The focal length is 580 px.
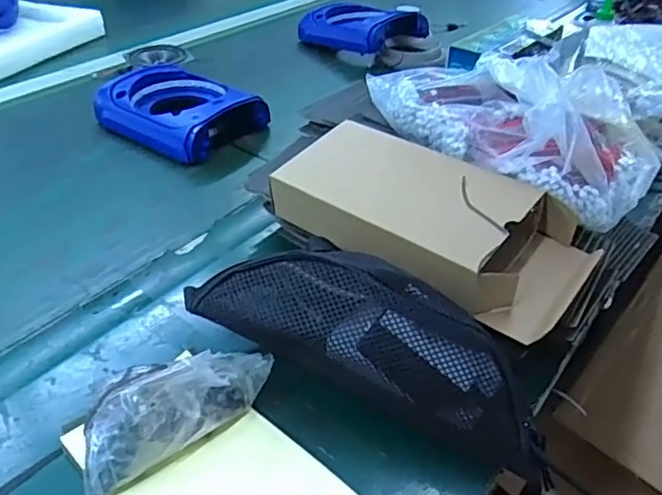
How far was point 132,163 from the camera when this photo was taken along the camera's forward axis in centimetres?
80.1

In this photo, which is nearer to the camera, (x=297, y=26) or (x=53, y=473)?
(x=53, y=473)

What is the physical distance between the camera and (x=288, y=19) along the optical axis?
3.624 feet

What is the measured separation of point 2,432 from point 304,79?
77.0cm

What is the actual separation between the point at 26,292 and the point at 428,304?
428 mm

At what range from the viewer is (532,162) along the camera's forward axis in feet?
1.726

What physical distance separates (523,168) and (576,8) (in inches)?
34.95

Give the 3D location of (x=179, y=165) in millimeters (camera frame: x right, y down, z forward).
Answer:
(-205, -111, 779)

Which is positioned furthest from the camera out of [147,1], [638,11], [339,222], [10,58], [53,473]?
[147,1]

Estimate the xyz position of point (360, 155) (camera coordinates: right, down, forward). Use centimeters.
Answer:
(3.0, -9.2, 57.5)

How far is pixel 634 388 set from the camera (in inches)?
34.55

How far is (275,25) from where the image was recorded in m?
1.107

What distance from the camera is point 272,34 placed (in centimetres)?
110.1

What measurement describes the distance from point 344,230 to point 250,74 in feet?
2.084

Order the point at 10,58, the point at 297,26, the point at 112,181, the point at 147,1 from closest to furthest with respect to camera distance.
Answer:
the point at 112,181 < the point at 10,58 < the point at 297,26 < the point at 147,1

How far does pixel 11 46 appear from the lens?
39.37 inches

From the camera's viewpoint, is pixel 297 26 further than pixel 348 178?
Yes

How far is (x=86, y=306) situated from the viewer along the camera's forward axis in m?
0.553

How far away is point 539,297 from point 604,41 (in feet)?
1.482

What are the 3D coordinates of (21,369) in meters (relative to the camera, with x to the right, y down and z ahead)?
(-0.266, 0.106, 0.497)

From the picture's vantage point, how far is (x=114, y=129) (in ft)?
2.693

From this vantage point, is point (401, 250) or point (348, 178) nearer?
point (401, 250)

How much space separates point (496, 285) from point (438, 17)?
48.03 inches
